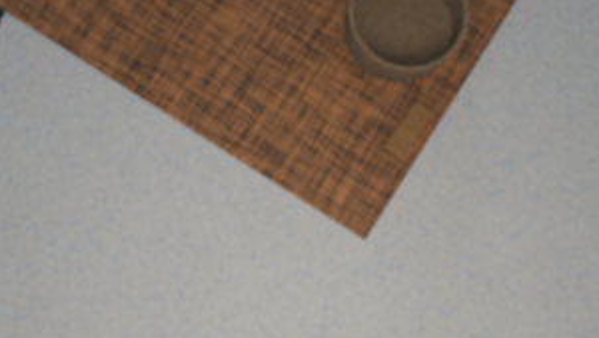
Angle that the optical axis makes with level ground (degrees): 79
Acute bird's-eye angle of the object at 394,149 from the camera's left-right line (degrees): 56
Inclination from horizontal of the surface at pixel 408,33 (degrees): 0
